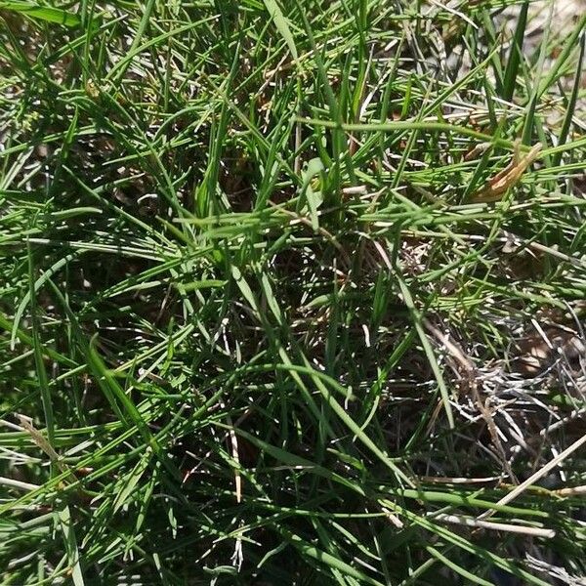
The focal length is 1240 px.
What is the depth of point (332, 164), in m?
0.526
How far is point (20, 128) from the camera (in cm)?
58.9
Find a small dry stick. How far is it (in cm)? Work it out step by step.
Location: (474, 390)
Endpoints: (425, 319), (515, 480)
Apparent size = sqrt((515 - 425)**2 + (480 - 319)**2) = 184 px
True size ~ 8.2 cm
Distance = focal length * true size / apparent size = 1240 * 8.2 / 184 = 55.3 cm
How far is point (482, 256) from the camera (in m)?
0.574
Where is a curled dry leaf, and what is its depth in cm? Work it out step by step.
Location: (507, 176)
Endpoints: (475, 202), (540, 145)
Apparent size = sqrt((540 - 475)**2 + (202 - 145)**2) = 86 px
True size ~ 3.7 cm
Distance = focal length * true size / apparent size = 1240 * 3.7 / 86 = 53.3 cm
